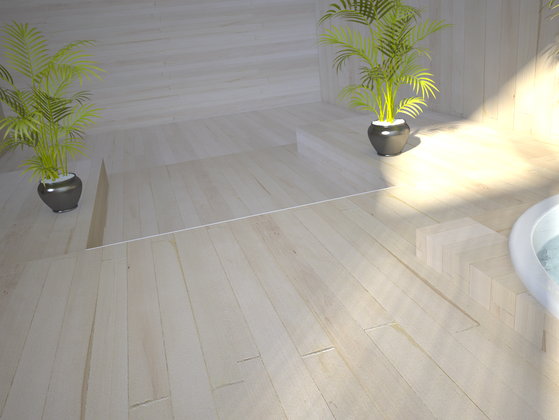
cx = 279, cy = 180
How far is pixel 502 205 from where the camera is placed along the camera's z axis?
2.45 metres

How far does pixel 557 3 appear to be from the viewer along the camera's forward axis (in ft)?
10.7

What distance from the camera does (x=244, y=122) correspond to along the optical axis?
21.9 feet

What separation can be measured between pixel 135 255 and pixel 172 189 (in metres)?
1.83

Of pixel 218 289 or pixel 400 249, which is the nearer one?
pixel 218 289

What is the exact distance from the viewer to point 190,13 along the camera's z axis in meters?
6.85

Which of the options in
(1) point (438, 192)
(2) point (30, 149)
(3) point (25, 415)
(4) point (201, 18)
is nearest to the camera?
(3) point (25, 415)

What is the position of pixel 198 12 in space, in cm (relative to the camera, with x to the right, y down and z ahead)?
(-115, -240, 688)

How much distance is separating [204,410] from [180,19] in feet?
20.8

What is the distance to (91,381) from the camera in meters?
1.48

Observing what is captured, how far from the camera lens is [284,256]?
216cm

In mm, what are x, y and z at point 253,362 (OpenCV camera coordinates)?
(-82, 562, 1499)

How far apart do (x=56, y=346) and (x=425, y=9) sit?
435 cm

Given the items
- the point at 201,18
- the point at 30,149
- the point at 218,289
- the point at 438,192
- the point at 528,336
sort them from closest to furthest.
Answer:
the point at 528,336 < the point at 218,289 < the point at 438,192 < the point at 30,149 < the point at 201,18

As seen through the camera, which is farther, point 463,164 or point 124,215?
point 124,215

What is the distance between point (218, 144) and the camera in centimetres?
556

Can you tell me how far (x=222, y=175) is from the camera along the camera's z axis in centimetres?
436

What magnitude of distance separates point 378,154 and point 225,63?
4.25 metres

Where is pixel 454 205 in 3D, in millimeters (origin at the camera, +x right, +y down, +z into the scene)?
(910, 129, 2513)

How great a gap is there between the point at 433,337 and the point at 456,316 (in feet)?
0.48

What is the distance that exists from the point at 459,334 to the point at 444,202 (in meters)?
1.15

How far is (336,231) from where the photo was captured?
2.35m

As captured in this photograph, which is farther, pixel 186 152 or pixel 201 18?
pixel 201 18
